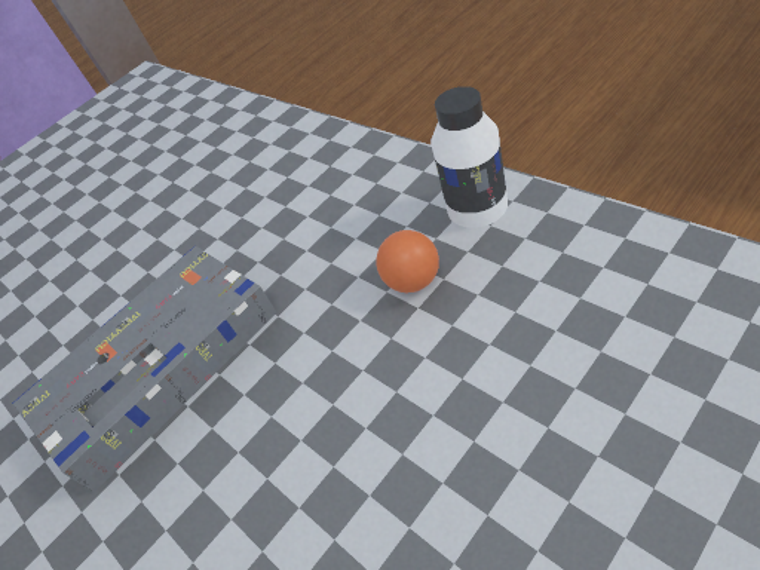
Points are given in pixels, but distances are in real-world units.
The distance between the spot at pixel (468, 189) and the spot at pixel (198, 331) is 21 centimetres.
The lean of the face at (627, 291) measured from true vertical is 90 deg.
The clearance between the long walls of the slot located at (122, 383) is 2 centimetres.
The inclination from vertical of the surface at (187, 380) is 0 deg.
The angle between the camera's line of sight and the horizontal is 47 deg.
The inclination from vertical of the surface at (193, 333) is 90 deg.
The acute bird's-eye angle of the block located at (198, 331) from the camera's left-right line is 48 deg.
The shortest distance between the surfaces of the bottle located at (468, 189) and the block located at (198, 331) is 15 centimetres.
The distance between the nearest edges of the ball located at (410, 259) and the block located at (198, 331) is 8 centimetres.
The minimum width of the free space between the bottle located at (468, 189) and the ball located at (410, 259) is 4 centimetres.
